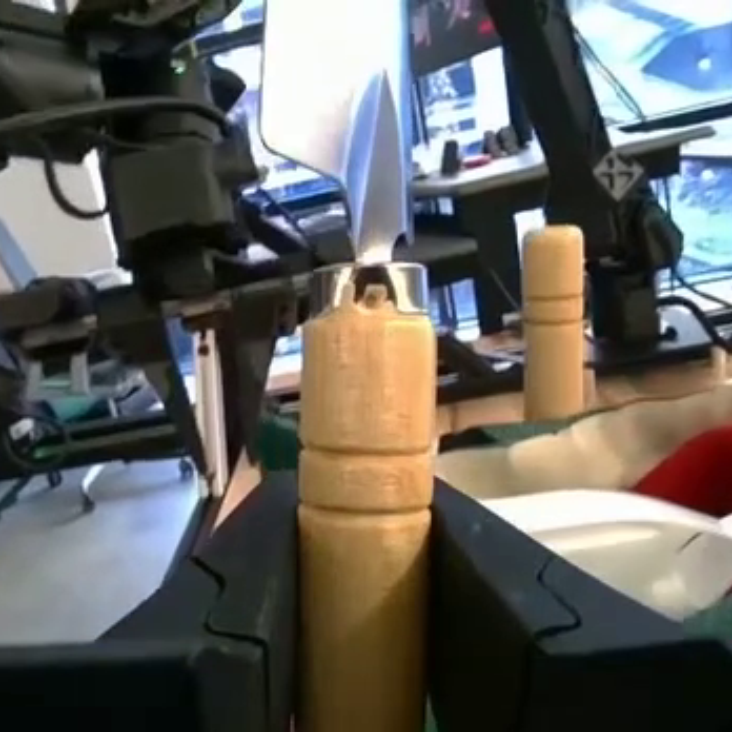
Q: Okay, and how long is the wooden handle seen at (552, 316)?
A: approx. 5.7cm
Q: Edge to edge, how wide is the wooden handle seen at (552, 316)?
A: approx. 1.8cm
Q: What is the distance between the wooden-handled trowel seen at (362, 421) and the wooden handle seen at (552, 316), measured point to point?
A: approx. 13.8cm
